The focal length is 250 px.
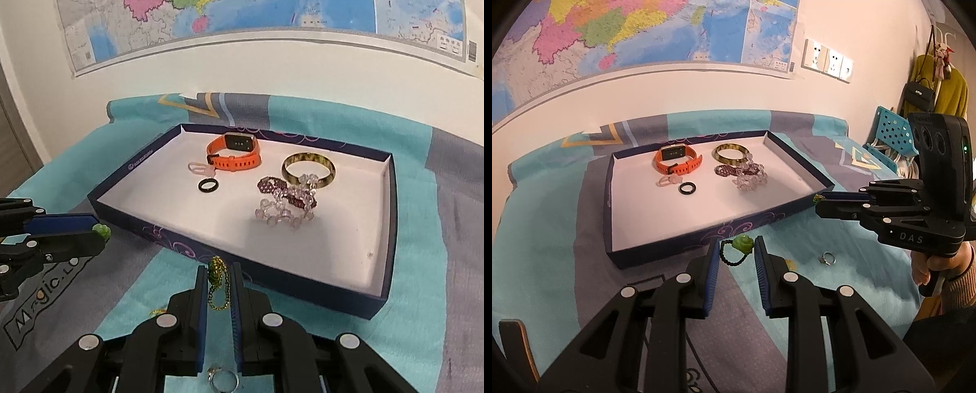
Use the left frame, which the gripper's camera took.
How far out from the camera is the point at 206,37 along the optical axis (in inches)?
14.32

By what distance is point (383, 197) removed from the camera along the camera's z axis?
0.773 feet

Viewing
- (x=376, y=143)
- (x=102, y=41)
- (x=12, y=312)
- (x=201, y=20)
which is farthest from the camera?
(x=102, y=41)

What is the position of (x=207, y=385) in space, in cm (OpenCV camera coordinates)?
(-1.8, 11.8, 12.3)

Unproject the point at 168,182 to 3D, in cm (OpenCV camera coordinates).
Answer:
(-8.9, -1.7, 29.4)

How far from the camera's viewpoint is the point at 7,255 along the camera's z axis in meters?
0.09

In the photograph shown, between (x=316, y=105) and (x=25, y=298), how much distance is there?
447mm

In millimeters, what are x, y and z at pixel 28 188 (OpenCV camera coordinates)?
(-399, -23, 346)

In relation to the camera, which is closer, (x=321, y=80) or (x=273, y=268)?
(x=273, y=268)

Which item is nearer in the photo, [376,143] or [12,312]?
[12,312]

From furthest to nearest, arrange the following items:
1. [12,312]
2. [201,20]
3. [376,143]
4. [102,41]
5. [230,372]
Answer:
[102,41] > [201,20] > [376,143] > [12,312] > [230,372]

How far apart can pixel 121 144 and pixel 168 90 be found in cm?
15.6

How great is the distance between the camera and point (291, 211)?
0.23m

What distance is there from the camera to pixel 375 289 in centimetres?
15.7

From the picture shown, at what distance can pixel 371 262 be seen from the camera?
180 millimetres

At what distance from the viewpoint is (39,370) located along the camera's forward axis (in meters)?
0.12

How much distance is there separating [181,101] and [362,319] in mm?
454

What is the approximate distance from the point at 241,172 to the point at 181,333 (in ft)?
0.77

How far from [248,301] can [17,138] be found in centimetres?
151.9

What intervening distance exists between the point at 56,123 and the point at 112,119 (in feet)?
1.82

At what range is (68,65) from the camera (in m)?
0.57

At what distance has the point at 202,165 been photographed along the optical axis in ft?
1.01

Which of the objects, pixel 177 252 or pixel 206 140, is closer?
pixel 177 252
